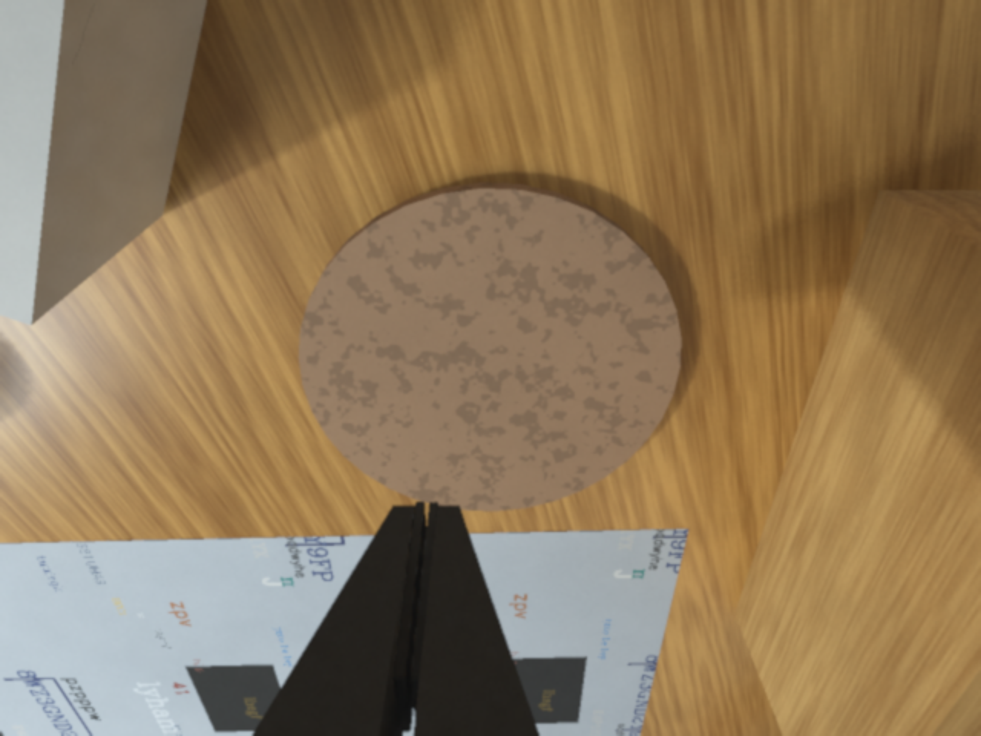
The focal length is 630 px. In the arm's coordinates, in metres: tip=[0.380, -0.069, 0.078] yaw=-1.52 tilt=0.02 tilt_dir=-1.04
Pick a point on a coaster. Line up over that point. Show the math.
Coaster: at (489, 347)
Where the gripper would land: (440, 378)
Error right in the picture ~ 0.011 m
Error up in the picture ~ 0.009 m
Picture right, in the arm's axes = (cos(yaw), sin(yaw)) = (cos(-1.52), sin(-1.52)) = (0.051, -0.999)
Picture up, in the arm's axes = (-sin(yaw), cos(yaw)) = (0.999, 0.051)
Move = error right * picture right + error up * picture up = 0.011 * (0.051, -0.999) + 0.009 * (0.999, 0.051) = (0.010, -0.011) m
Goal = tip + move = (0.380, -0.069) + (0.010, -0.011) = (0.390, -0.080) m
Length of the move = sqrt(0.010**2 + (-0.011)**2) = 0.015 m
Lined up before the move (within 0.02 m)? 0.015 < 0.02, so yes
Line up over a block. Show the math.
Block: at (883, 496)
Where the gripper would land: (440, 378)
Error right in the picture ~ 0.095 m
Error up in the picture ~ -0.009 m
Picture right, in the arm's axes = (cos(yaw), sin(yaw)) = (cos(-1.52), sin(-1.52)) = (0.051, -0.999)
Picture up, in the arm's axes = (-sin(yaw), cos(yaw)) = (0.999, 0.051)
Move = error right * picture right + error up * picture up = 0.095 * (0.051, -0.999) + (-0.009) * (0.999, 0.051) = (-0.004, -0.095) m
Goal = tip + move = (0.380, -0.069) + (-0.004, -0.095) = (0.376, -0.164) m
Length of the move = sqrt((-0.004)**2 + (-0.095)**2) = 0.095 m
Lined up before the move (within 0.02 m)? 0.095 >= 0.02, so no
